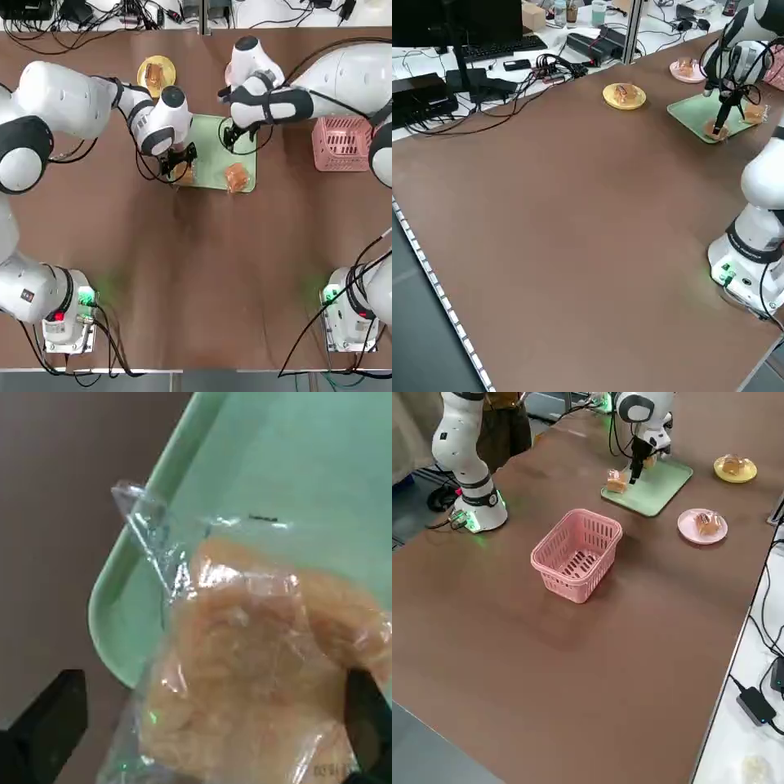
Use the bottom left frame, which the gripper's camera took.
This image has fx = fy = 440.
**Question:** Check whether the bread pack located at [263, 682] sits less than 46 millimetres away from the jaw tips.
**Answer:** yes

